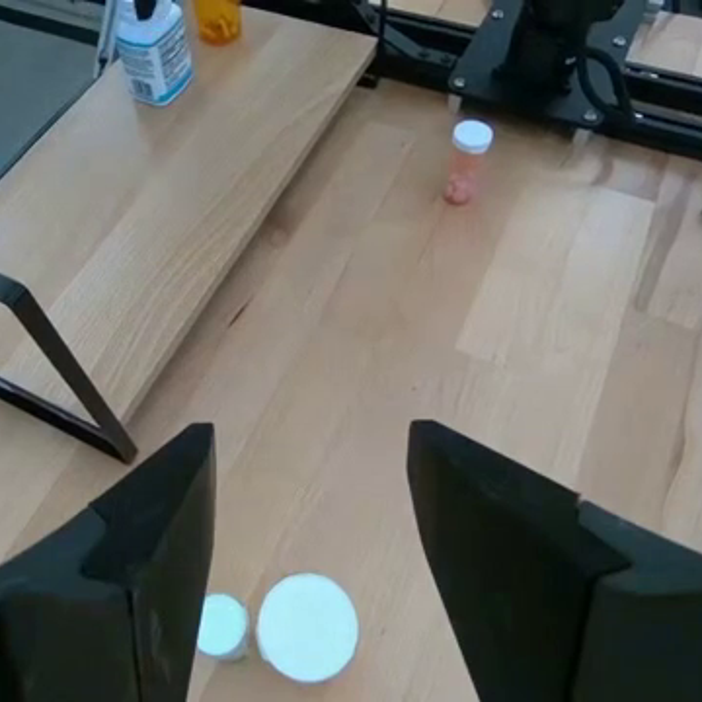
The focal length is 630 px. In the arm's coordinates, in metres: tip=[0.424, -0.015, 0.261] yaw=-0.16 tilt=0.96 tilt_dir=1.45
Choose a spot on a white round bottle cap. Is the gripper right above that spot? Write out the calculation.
White round bottle cap: pixel (307, 617)
Where the gripper would land: (309, 650)
Gap right in the image ~ 0.000 m
Gap up in the image ~ 0.014 m
Image right, in the arm's axes = (cos(yaw), sin(yaw)) = (cos(-0.16), sin(-0.16)) = (0.987, -0.159)
Image up, in the arm's axes = (-sin(yaw), cos(yaw)) = (0.159, 0.987)
Move = gap right * image right + gap up * image up = 0.000 * (0.987, -0.159) + 0.014 * (0.159, 0.987) = (0.002, 0.014) m
Goal = tip + move = (0.424, -0.015) + (0.002, 0.014) = (0.426, -0.001) m
Distance to move = sqrt(0.002**2 + 0.014**2) = 0.014 m
Lined up (within 0.02 m)? 0.014 < 0.02, so yes
